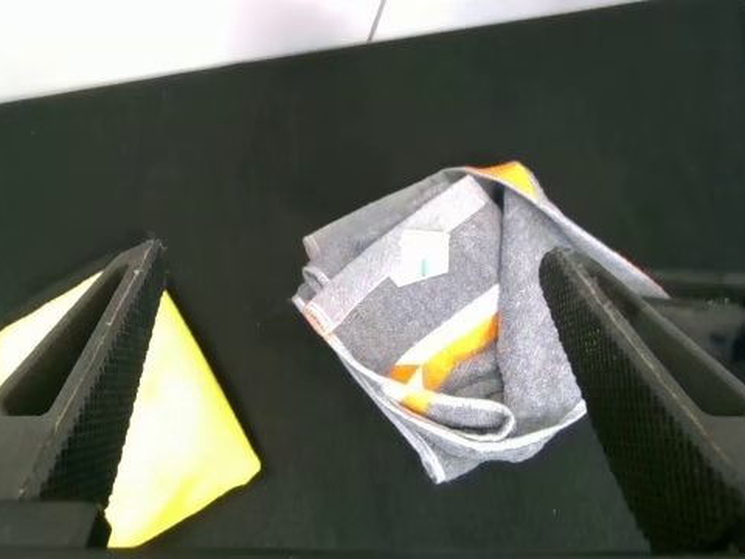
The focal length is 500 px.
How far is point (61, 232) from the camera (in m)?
0.346
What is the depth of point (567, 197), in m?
0.418
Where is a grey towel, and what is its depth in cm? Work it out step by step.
Pixel: (418, 297)
Edge pixels: (396, 193), (574, 419)
Size in pixels = sqrt((574 - 396)^2 + (419 - 193)^2) = 288 px
Actual size ≈ 19.8 cm
Distance = focal length * actual size / size in pixels = 500 * 19.8 / 288 = 34.4 cm
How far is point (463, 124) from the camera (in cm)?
42.5
